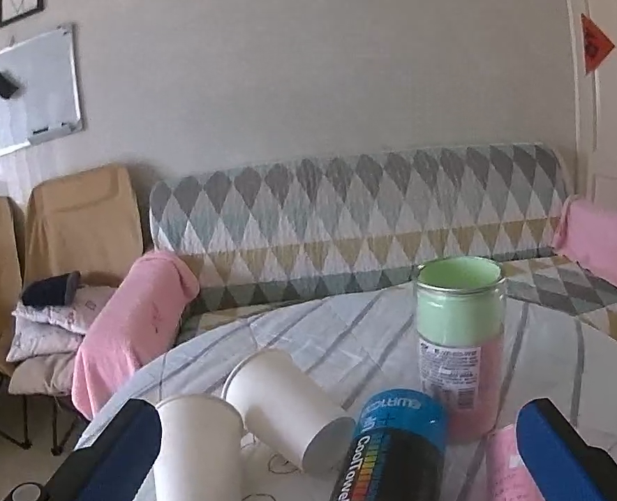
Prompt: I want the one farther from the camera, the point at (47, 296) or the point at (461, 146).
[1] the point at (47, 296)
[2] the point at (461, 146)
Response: 2

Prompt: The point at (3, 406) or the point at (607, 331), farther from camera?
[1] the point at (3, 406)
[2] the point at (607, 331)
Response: 1

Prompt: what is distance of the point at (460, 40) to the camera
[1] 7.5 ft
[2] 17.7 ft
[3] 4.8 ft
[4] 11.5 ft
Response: 3

